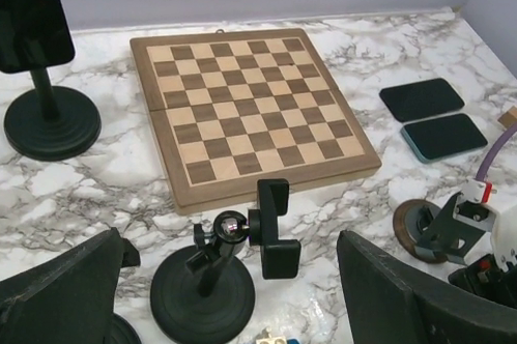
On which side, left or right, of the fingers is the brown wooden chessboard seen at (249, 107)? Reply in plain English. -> To reach the brown wooden chessboard, the hand has to go right.
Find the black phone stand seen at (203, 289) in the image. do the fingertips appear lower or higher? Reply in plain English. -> In the image, the fingertips appear higher than the black phone stand seen at (203, 289).
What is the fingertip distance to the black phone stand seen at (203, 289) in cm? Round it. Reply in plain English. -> The black phone stand seen at (203, 289) is located 28 centimeters from the end effector's fingertips.
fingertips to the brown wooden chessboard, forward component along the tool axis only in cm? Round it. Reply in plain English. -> The axial distance from the jaws to the brown wooden chessboard is 37 centimeters.
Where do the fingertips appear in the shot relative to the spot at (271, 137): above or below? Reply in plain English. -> In the shot, the fingertips are below the spot at (271, 137).
